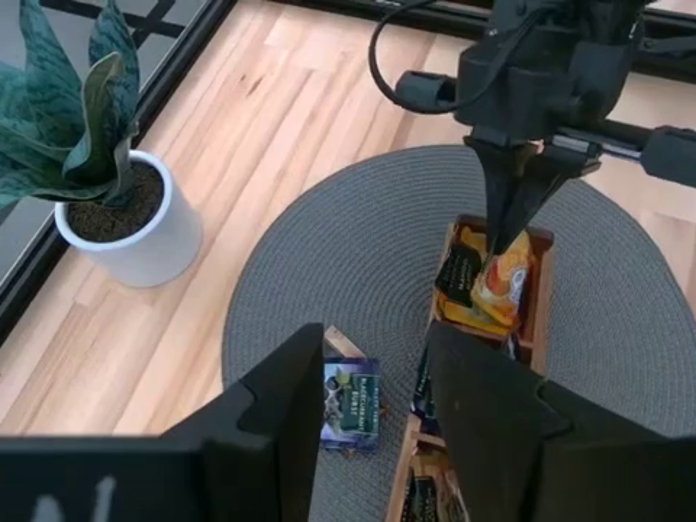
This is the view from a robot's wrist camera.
Query: For this image, determine the depth of the surface at (350,137).
Result: around 46.9 centimeters
Query: I need the actual distance from the surface at (290,31) to the surface at (350,137), not the on-screen one.
Result: around 17.3 centimeters
Query: From this vantage point, how far off is the surface at (157,361)?
Result: around 37.8 centimeters
Query: So how far away from us is the surface at (12,55) in this picture?
Result: around 181.8 centimeters
Query: The surface at (35,193) — depth?
Result: around 26.1 centimeters
